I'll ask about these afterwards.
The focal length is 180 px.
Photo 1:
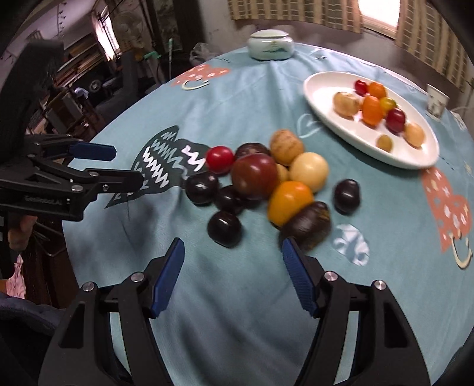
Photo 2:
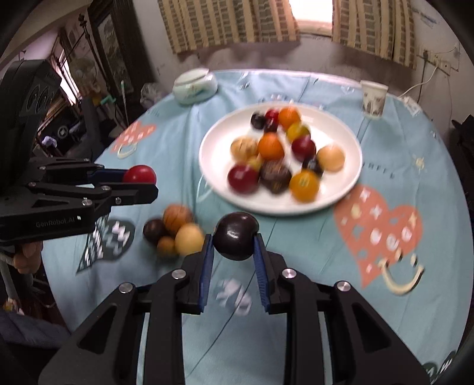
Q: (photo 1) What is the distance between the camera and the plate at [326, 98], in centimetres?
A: 25.1 cm.
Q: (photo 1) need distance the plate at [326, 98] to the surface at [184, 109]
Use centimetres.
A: 25.2 cm.
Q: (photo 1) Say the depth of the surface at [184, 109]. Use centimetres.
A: 29.8 cm.
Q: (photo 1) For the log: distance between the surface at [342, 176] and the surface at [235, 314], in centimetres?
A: 17.3 cm.
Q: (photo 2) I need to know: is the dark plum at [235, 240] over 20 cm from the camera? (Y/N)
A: N.
